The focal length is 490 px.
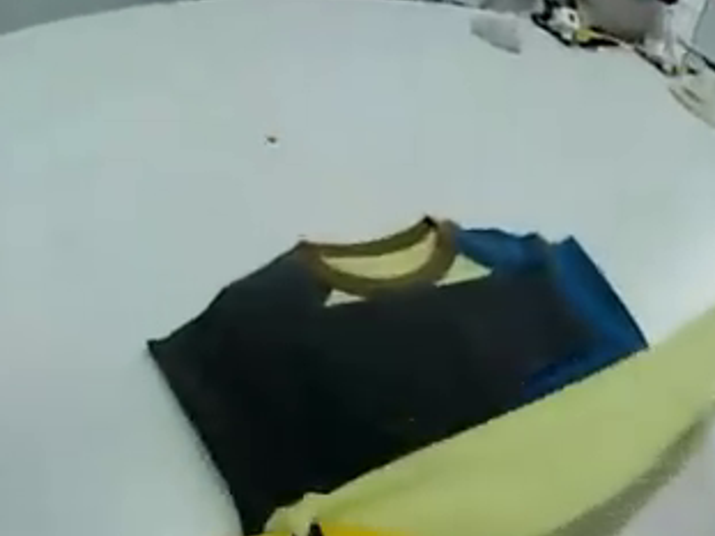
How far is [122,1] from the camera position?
6.499ft

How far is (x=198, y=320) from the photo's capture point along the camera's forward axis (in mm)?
303

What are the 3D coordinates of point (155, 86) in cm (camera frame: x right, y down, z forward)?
(-24.1, -23.1, 53.9)

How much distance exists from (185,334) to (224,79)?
402mm

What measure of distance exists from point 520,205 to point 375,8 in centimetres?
68.3

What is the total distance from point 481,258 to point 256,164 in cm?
22.1

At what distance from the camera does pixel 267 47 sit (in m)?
0.674

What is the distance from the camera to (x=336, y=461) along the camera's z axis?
0.841ft

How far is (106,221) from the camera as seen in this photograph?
36.0 centimetres

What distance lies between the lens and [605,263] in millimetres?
447

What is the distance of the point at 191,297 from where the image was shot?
0.322 m

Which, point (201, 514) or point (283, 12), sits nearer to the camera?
point (201, 514)

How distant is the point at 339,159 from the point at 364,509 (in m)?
0.392

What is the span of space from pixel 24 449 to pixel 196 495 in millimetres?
109

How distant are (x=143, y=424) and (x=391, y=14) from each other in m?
0.934

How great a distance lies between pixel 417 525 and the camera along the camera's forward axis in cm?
12.2

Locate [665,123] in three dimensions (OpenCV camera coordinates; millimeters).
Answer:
(676, -320, 870)

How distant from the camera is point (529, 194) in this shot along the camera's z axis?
1.646ft

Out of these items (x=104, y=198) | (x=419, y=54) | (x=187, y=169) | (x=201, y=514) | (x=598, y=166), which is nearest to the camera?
(x=201, y=514)

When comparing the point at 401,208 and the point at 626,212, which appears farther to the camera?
the point at 626,212

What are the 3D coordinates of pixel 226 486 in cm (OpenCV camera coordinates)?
(-6.8, 11.7, 23.6)

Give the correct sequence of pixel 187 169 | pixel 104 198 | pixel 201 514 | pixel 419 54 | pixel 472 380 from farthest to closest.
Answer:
pixel 419 54, pixel 187 169, pixel 104 198, pixel 472 380, pixel 201 514
